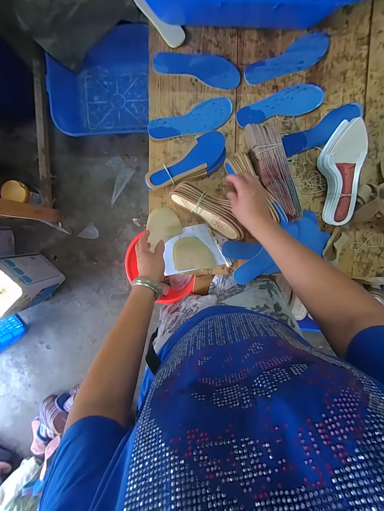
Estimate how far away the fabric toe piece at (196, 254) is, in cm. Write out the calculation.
Edges: (173, 260), (215, 260)
Physical span ≈ 12.3 cm
Span in the image = 215 - 173 = 42 px
Focal length ≈ 210 px
Distance from the camera = focal length · physical span / span in the image = 210 · 12.3 / 42 = 61.5 cm
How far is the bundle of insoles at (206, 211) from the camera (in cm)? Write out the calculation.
Edges: (174, 188), (244, 236)
Physical span ≈ 22.7 cm
Span in the image = √((244 - 174)² + (236 - 188)²) = 85 px
Distance from the camera = focal length · physical span / span in the image = 210 · 22.7 / 85 = 56.1 cm
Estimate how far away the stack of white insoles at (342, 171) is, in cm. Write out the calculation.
Edges: (353, 118), (329, 225)
Physical span ≈ 28.0 cm
Span in the image = √((353 - 329)² + (225 - 118)²) = 110 px
Distance from the camera = focal length · physical span / span in the image = 210 · 28.0 / 110 = 53.5 cm
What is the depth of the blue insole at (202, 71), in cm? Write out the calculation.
Edges: (154, 55), (240, 78)
Physical span ≈ 24.1 cm
Span in the image = √((240 - 154)² + (78 - 55)²) = 89 px
Distance from the camera = focal length · physical span / span in the image = 210 · 24.1 / 89 = 56.9 cm
